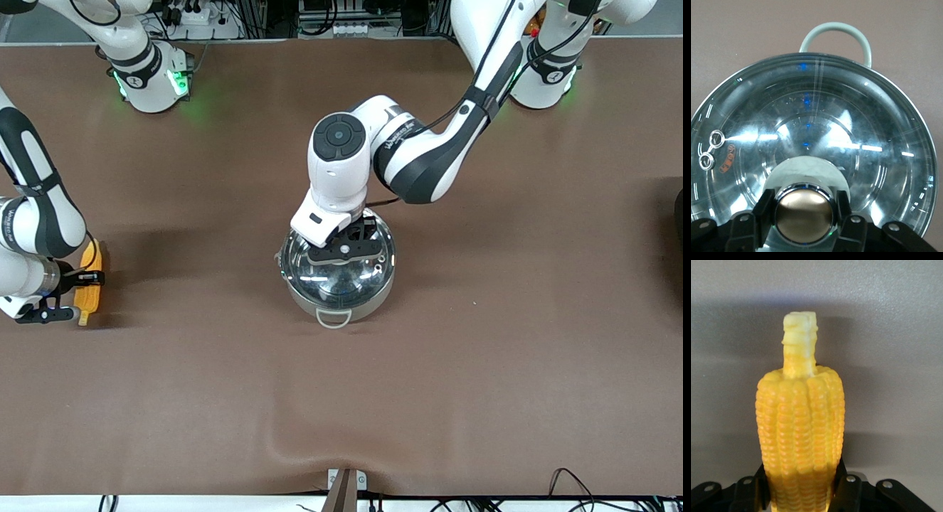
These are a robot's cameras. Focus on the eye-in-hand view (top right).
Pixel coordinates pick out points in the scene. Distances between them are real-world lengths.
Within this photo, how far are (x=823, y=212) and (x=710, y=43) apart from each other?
0.979 ft

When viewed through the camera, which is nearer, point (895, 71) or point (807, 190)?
point (807, 190)

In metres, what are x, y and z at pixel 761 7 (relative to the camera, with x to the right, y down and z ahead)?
(-0.081, -0.174, 0.309)

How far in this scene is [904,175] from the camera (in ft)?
0.682

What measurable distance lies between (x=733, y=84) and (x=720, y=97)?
1.7 centimetres

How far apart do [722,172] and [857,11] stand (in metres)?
0.286

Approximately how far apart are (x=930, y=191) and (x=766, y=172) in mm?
161

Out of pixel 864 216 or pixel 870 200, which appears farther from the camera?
pixel 870 200

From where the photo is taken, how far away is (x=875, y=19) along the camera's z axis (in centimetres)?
31.4

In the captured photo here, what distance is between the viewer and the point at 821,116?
21.5cm

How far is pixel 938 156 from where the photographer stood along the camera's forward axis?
33.2 centimetres

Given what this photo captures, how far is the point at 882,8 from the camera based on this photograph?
31.3cm

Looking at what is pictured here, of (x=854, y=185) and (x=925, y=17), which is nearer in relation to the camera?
(x=854, y=185)

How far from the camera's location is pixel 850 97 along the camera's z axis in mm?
205

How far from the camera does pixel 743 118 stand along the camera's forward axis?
0.209 m

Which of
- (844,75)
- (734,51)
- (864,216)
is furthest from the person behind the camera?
(734,51)

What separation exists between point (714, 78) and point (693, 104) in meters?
0.052

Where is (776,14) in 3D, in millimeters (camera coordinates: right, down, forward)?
(-60, -164, 311)

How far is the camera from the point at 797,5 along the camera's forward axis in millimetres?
310

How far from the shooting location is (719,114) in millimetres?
200

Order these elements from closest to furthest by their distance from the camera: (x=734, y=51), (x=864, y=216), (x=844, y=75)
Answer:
1. (x=864, y=216)
2. (x=844, y=75)
3. (x=734, y=51)

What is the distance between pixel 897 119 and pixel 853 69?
64mm

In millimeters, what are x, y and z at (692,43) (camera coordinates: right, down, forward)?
(-185, -122, 312)
